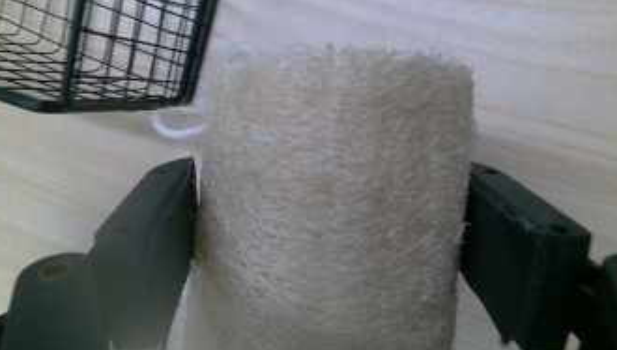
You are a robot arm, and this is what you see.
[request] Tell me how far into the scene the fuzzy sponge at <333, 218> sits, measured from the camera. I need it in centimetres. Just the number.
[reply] 7.0
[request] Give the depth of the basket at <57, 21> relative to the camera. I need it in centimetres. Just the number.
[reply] 18.6
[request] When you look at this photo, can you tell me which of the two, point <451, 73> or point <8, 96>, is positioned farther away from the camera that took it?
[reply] point <8, 96>
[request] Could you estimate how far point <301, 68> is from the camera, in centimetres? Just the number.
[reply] 6.7
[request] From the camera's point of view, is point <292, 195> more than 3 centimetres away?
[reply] yes
